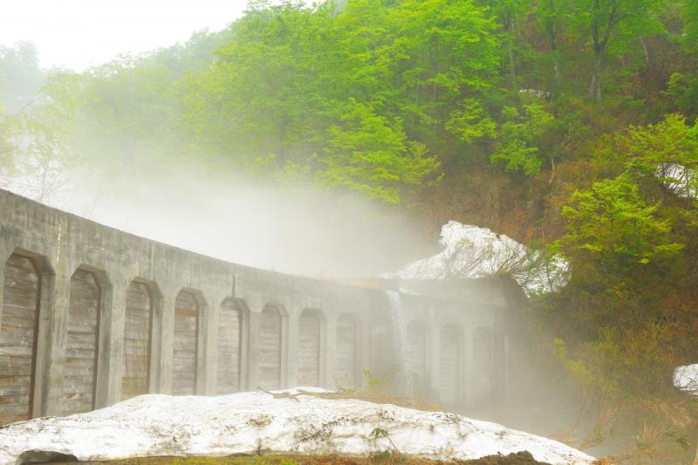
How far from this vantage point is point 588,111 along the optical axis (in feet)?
122

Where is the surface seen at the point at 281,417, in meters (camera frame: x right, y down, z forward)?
(-0.73, 2.01, 8.12)

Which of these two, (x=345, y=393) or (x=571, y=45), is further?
(x=571, y=45)

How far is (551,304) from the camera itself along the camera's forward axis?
89.0 feet

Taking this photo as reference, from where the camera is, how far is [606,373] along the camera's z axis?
74.9 ft

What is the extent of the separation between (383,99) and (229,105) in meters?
7.42

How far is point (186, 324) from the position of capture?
15.9 metres

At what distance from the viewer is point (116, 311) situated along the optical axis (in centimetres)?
1304

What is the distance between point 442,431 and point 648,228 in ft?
61.7

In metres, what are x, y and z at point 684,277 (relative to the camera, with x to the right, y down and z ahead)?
(11.29, 1.53, 25.19)

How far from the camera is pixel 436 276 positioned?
28.6 m

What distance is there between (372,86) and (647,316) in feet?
58.2

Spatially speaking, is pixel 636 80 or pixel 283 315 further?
pixel 636 80

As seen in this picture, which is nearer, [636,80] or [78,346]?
[78,346]

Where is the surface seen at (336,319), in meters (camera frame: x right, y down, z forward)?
(-0.37, 2.52, 21.62)

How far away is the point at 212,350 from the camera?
53.9 ft

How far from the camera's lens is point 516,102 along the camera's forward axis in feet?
130

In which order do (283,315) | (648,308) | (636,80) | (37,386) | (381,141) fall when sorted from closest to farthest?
1. (37,386)
2. (283,315)
3. (648,308)
4. (381,141)
5. (636,80)

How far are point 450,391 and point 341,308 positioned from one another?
6512mm

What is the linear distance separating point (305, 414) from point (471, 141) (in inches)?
1238

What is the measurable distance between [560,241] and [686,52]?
18.4 metres

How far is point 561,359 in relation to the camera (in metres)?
25.2

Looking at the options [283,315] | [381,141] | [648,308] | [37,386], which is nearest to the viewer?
[37,386]
